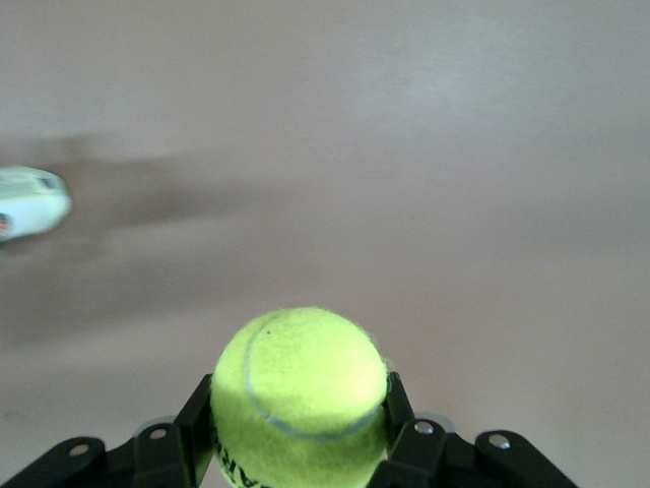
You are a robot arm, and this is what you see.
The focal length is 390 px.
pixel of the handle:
not found
depth at the point at (478, 257) (centimeters):
50.1
the ball distance to camera (centimeters):
12.4
